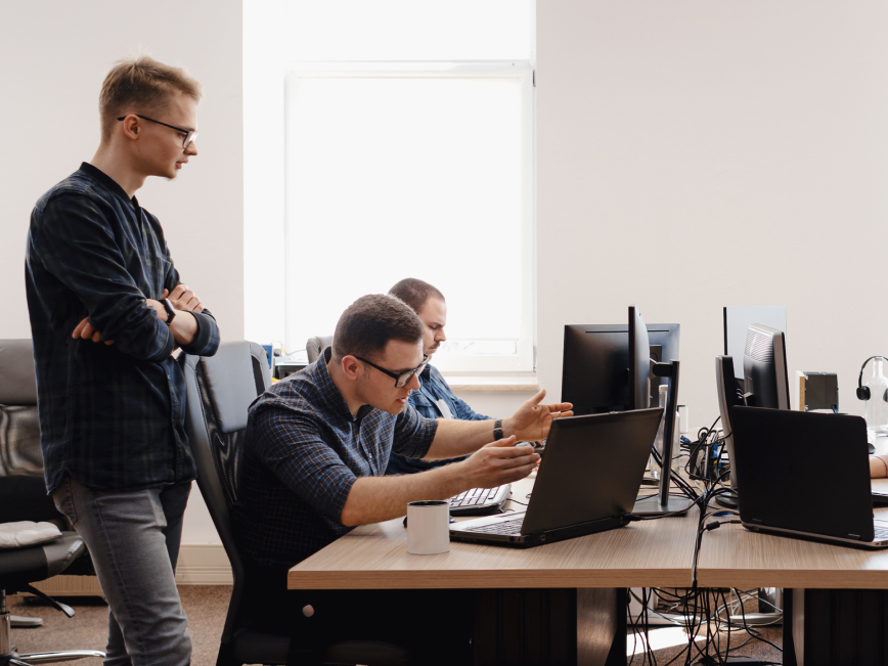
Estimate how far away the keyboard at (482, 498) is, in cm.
198.7
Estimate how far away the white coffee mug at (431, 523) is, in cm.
160.2
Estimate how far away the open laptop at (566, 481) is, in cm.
169.6
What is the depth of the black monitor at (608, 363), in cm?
237.7
